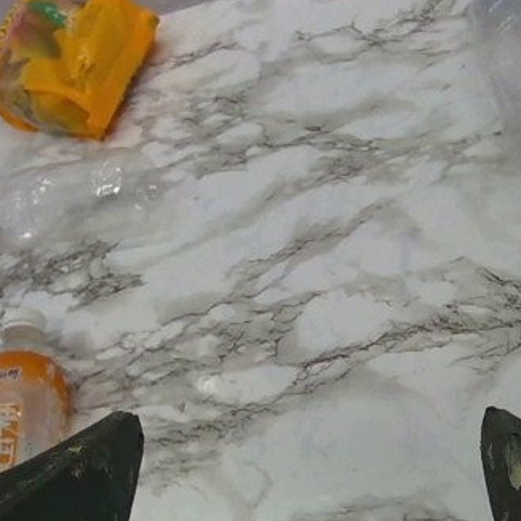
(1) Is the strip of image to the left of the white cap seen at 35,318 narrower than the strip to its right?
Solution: yes
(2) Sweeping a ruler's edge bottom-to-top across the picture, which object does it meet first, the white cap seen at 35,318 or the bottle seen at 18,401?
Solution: the bottle
